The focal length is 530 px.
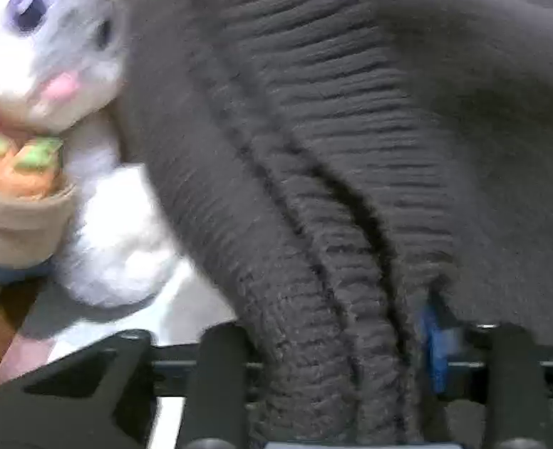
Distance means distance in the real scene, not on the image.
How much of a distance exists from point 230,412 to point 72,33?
363 millimetres

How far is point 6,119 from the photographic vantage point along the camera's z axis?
355 millimetres

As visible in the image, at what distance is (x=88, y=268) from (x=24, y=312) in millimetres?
91

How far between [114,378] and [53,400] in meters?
0.01

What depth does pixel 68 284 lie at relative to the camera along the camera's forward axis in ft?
1.35

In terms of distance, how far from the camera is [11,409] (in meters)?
0.07

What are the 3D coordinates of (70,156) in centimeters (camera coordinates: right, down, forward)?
(-16.2, -5.0, 39.3)

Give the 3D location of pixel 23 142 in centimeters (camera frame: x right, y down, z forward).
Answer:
(-18.9, -5.6, 35.9)

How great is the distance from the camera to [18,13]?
0.34 metres

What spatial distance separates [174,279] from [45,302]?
0.13 metres

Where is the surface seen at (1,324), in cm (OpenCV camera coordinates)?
(-24.1, 8.8, 41.3)

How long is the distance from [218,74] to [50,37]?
0.29 m

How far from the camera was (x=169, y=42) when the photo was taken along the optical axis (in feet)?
0.43

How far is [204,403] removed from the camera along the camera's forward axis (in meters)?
0.08

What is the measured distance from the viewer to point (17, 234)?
34.5cm

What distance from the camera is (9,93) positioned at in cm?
35.0

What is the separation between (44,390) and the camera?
0.09 meters
